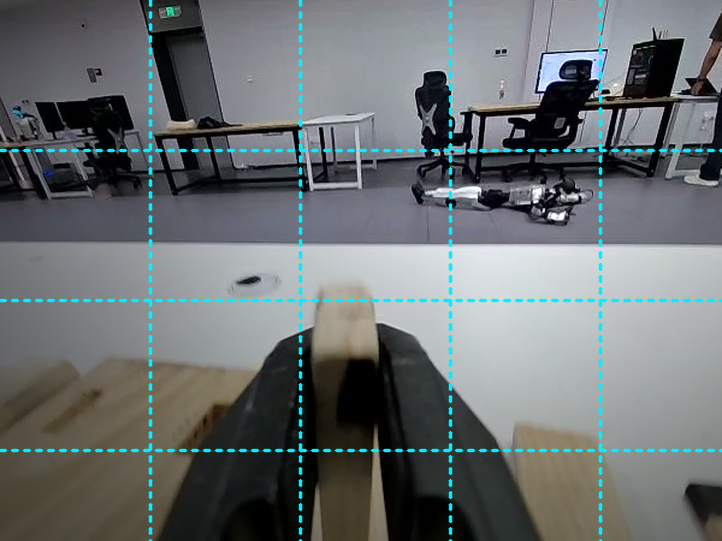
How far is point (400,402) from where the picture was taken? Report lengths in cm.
6.2 cm
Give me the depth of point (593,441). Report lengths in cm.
15.3 cm
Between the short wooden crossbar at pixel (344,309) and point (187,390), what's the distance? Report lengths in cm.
13.2 cm
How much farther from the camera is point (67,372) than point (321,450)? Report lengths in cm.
16.2 cm
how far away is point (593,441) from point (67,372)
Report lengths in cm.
30.7 cm
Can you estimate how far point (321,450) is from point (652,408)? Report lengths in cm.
21.1 cm
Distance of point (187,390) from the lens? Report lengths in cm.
17.5 cm
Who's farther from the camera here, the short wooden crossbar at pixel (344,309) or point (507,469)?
The short wooden crossbar at pixel (344,309)
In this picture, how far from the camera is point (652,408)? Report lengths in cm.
19.6 cm
